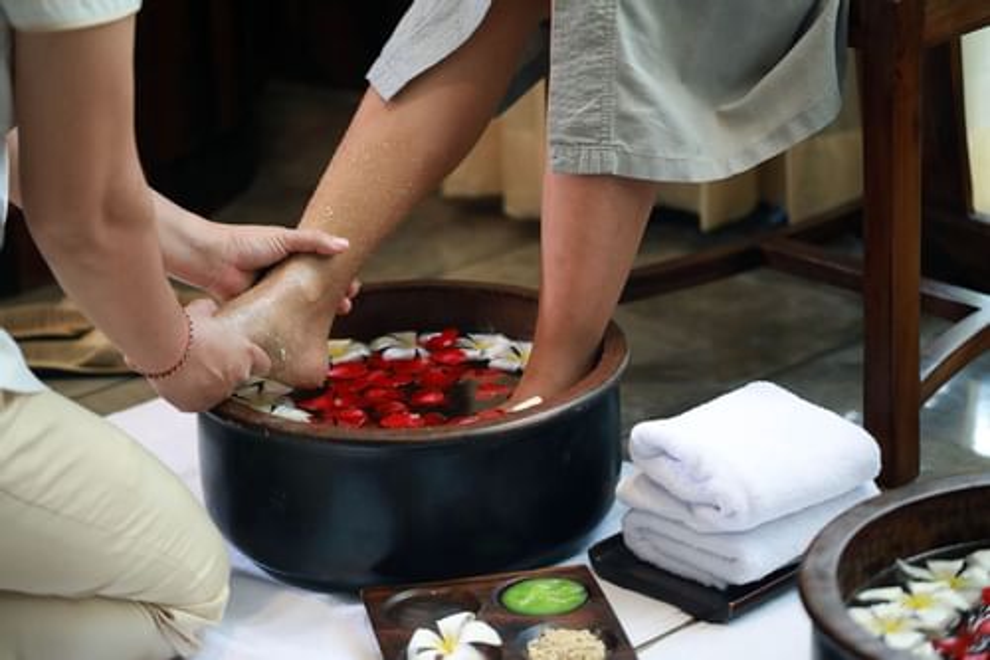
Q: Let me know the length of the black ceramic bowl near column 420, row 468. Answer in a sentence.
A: Taking its longest dimension, the black ceramic bowl near column 420, row 468 measures about 1.2 feet.
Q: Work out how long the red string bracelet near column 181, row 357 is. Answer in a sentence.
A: A ruler laid along the red string bracelet near column 181, row 357 would read about 0.2 feet.
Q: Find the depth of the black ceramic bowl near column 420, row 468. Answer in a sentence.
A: Relative to the camera, the black ceramic bowl near column 420, row 468 sits at a depth of 7.9 feet.
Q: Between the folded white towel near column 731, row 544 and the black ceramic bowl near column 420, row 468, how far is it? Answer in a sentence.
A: Measured point to point, the black ceramic bowl near column 420, row 468 and the folded white towel near column 731, row 544 are 0.9 feet apart.
